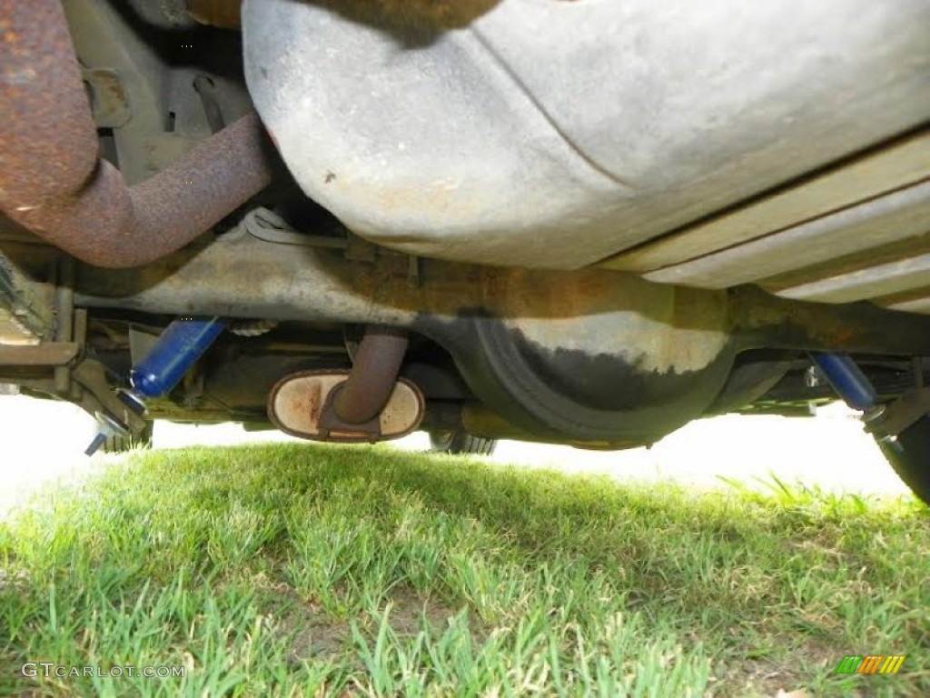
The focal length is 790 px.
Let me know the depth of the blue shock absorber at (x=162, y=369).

~113.0 cm

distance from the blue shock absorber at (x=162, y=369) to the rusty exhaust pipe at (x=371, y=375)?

~30.5 cm

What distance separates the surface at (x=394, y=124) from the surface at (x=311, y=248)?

~41.2 cm

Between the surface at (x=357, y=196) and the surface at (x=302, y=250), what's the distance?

~36.2 cm

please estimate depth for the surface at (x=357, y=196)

~75.7 cm

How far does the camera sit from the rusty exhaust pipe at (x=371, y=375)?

~123.9 cm

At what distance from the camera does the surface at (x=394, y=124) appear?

~72.8 cm

